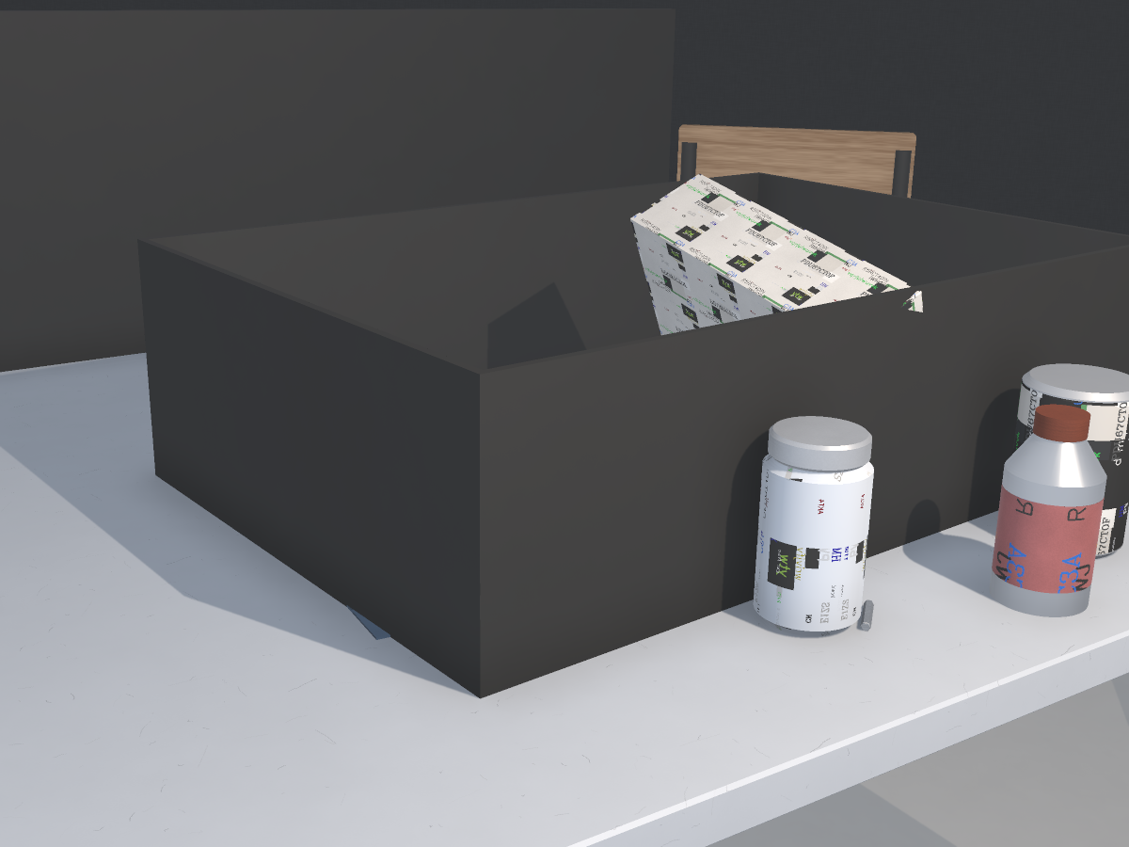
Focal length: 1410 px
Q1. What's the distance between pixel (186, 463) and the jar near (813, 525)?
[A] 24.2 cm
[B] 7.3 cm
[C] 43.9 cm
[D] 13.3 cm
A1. C

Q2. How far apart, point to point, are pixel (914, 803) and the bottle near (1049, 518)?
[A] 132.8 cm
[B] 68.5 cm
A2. A

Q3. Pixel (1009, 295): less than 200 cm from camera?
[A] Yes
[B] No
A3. A

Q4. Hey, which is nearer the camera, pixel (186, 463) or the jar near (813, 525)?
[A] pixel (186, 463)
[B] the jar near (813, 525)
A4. B

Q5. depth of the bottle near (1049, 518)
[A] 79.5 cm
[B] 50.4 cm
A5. A

